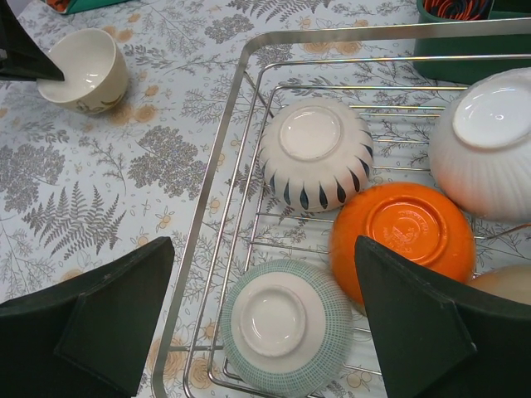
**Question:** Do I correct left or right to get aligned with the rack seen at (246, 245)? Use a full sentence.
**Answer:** With the gripper as reference, the rack sits to the left.

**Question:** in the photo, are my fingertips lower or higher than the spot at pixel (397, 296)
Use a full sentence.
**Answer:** The fingertips are higher in the photo.

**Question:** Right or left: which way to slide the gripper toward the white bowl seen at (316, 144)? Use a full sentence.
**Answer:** Aligning the TCP with the white bowl seen at (316, 144) requires a shift to the right.

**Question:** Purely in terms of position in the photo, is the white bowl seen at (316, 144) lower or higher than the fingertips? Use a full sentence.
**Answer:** The white bowl seen at (316, 144) is higher in the photo.

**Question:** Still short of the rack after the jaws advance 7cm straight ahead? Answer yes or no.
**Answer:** yes

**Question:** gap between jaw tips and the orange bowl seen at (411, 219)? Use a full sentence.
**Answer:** The straight-line distance between the gripper tips and the orange bowl seen at (411, 219) is 13.5cm.

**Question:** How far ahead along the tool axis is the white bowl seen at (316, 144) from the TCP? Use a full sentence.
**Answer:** The forward offset of the white bowl seen at (316, 144) from the gripper's fingertips along the tool axis is 13.3cm.

